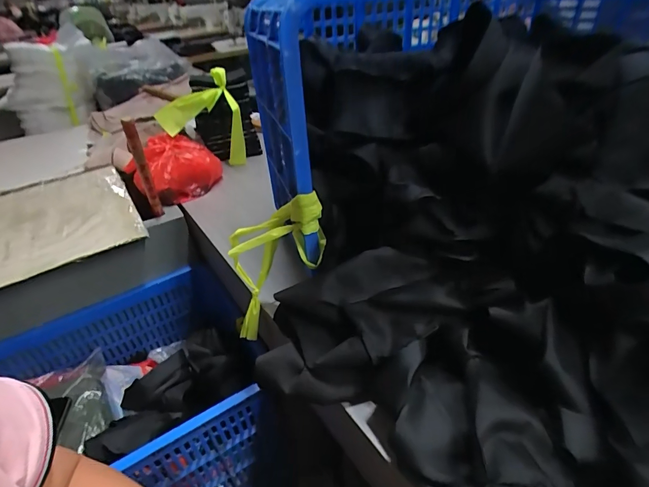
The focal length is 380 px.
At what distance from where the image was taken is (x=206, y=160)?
893 mm

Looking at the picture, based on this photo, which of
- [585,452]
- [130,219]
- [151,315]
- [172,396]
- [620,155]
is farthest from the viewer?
[151,315]

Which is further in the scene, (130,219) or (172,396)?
(130,219)

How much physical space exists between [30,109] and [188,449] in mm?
1772

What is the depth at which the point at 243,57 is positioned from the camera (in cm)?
227.5

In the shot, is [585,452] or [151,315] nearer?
[585,452]

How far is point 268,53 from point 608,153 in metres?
0.435

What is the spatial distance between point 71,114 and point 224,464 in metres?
1.670

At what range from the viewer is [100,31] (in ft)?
6.943

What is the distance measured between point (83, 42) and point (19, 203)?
51.87 inches

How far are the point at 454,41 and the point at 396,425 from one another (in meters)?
0.440

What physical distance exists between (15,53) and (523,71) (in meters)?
2.082

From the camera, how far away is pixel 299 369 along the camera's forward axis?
1.494ft

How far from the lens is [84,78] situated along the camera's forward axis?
1.642 meters

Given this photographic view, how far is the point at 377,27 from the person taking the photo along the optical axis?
2.145ft

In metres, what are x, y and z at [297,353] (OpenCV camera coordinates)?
(-0.033, 0.135, 0.463)

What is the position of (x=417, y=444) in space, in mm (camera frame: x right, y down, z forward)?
(91, 197, 369)

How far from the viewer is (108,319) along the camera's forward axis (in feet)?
2.798

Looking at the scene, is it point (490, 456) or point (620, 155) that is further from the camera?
point (620, 155)

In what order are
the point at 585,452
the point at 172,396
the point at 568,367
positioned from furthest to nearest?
1. the point at 172,396
2. the point at 568,367
3. the point at 585,452

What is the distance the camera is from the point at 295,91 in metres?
0.392

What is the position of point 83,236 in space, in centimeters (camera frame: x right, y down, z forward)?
(-49.5, -1.4, 77.3)

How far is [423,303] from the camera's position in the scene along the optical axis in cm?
43.4
